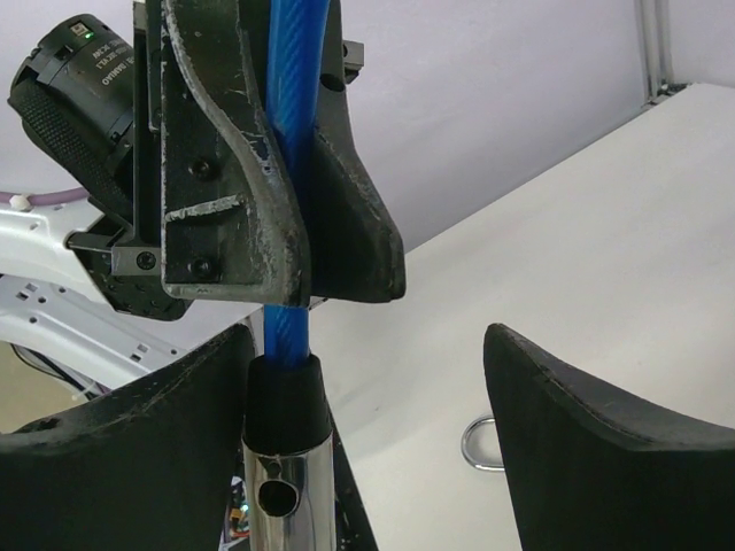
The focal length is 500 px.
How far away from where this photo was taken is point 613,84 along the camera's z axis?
0.792m

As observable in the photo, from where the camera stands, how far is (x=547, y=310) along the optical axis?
54.3 cm

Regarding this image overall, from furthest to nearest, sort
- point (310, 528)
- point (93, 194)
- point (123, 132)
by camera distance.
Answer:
point (93, 194), point (123, 132), point (310, 528)

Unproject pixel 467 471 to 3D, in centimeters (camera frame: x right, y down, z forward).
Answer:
(9.1, 17.8, 44.7)

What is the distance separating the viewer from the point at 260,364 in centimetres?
12.6

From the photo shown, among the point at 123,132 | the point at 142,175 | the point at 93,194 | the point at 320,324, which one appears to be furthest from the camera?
the point at 320,324

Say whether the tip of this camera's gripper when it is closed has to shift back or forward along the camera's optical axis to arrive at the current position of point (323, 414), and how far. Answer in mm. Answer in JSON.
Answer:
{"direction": "back", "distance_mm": 23}

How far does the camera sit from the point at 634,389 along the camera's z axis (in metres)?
0.436

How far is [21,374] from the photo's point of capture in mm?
719

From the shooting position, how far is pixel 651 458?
60mm

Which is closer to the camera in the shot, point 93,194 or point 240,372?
point 240,372

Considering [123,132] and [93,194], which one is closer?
[123,132]

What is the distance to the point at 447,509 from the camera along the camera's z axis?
0.429 meters

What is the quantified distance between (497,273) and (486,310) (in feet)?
0.203

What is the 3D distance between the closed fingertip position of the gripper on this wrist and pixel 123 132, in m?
0.150

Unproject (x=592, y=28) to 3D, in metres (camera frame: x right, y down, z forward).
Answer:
(0.336, -0.371, 0.734)

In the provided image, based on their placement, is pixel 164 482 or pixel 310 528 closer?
pixel 164 482

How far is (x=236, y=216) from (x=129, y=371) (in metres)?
0.358

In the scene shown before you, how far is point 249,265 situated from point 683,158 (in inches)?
27.22

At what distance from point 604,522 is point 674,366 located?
1.433 ft

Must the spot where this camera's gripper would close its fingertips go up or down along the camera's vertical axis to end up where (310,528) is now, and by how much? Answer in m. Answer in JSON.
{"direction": "down", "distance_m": 0.044}

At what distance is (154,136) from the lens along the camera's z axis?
0.158 m

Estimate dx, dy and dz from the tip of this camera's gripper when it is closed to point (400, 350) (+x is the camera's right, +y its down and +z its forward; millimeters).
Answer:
(40, 72, 447)

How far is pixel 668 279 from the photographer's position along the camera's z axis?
505mm

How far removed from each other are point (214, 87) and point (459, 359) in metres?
0.467

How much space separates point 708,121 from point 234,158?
754 mm

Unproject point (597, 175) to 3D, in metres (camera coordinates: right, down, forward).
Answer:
(0.318, -0.139, 0.678)
